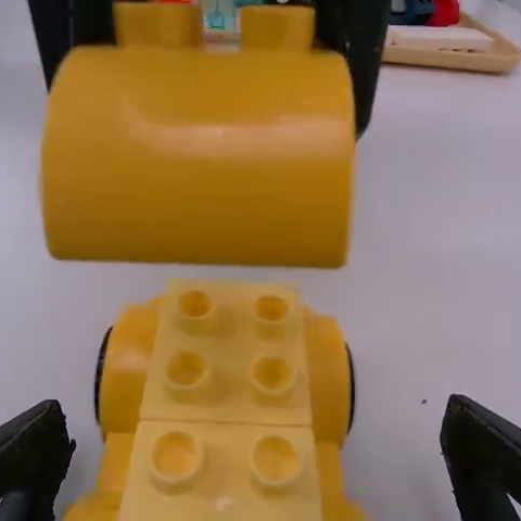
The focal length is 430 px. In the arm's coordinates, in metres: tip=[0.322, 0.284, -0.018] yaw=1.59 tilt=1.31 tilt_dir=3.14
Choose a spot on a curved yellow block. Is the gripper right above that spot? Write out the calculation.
Curved yellow block: at (187, 154)
Spot straight below the gripper: (255, 421)
Gap right in the image ≈ -0.014 m
Gap up in the image ≈ -0.007 m (measured parallel to the ground, though from here the point appears above the landing spot)
Image right, in the arm's axes = (cos(yaw), sin(yaw)) = (cos(1.59), sin(1.59)) = (-0.019, 1.000)
Image up, in the arm's axes = (-sin(yaw), cos(yaw)) = (-1.000, -0.019)
Move = gap right · image right + gap up · image up = -0.014 · (-0.019, 1.000) + (-0.007) · (-1.000, -0.019) = (0.007, -0.014) m
Goal = tip + move = (0.322, 0.284) + (0.007, -0.014) = (0.329, 0.270) m
Distance to move = √(0.007² + (-0.014)²) = 0.016 m
Lined up (within 0.02 m)? 0.016 < 0.02, so yes
